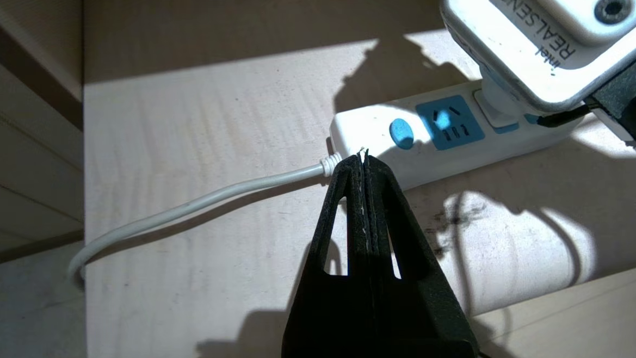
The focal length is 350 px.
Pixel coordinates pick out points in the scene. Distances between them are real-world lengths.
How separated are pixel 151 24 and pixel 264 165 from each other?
15.3 cm

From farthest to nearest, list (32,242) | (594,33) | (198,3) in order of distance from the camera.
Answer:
(32,242) > (198,3) > (594,33)

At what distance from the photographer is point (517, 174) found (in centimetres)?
24.5

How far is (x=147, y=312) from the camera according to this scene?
0.21m

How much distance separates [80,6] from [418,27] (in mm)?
275

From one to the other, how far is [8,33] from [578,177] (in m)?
0.36

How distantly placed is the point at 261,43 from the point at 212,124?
81mm

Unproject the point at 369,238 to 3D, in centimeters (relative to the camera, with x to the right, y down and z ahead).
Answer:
(1.3, 1.5, 9.2)

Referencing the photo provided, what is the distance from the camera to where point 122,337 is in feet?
0.66

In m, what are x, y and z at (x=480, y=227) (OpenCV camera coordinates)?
(0.108, 0.032, 0.231)

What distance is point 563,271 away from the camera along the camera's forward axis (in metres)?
0.23

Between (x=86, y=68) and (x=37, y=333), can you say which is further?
(x=37, y=333)

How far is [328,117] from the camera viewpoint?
0.26 m

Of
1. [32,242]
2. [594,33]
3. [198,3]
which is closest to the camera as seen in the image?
[594,33]

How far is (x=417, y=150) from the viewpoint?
0.675ft

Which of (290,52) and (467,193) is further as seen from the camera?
(290,52)

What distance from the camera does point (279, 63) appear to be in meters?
0.28

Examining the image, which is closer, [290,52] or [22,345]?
[290,52]

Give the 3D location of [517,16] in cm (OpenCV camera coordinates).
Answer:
(6.5, -5.3, 11.3)

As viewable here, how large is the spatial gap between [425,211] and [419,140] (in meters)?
0.05

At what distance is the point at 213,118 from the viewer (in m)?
0.25

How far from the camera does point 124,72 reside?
0.26 meters

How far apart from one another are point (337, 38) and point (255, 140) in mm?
114
